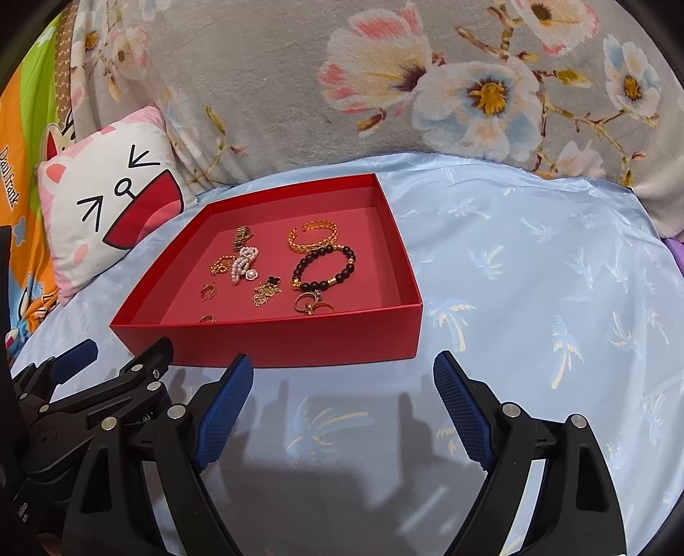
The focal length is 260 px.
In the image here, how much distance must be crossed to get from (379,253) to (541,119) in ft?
1.21

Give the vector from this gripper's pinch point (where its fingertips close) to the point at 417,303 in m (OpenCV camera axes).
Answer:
(0.039, -0.028, 0.011)

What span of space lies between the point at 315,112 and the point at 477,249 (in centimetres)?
33.6

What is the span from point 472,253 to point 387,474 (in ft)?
0.68

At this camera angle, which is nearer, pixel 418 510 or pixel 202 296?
pixel 418 510

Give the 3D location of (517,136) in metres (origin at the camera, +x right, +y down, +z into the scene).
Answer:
(0.287, -0.249, 0.312)

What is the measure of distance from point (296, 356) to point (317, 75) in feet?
1.32

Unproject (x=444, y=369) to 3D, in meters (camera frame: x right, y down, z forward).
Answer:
(0.041, 0.033, 0.098)

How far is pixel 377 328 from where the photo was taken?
0.477ft

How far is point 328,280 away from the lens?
0.756 ft

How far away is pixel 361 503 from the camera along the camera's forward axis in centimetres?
10.0

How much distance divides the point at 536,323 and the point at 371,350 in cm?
13.1

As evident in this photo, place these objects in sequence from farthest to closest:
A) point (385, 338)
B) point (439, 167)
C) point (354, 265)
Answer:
point (439, 167), point (354, 265), point (385, 338)

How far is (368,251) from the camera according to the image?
26.6 cm

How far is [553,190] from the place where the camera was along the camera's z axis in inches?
11.55

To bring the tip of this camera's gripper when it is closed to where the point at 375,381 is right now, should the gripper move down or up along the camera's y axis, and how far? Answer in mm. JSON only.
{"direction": "down", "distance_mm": 22}

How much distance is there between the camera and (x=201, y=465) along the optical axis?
55 mm

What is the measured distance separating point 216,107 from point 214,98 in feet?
0.07

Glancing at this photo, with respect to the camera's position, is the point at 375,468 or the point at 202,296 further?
the point at 202,296

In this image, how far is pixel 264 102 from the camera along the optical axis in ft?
1.18

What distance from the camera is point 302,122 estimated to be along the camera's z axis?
0.38 metres

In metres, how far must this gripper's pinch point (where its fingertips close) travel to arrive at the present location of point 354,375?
0.04

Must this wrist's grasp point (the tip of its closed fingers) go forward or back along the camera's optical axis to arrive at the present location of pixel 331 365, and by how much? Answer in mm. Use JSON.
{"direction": "forward", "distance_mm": 41}

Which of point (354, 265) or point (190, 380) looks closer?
point (190, 380)

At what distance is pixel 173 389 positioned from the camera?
16.2 centimetres

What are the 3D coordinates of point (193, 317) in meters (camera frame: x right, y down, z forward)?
(-0.144, 0.029, 0.224)

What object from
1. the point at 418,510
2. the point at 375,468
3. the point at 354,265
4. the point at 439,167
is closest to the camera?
the point at 418,510
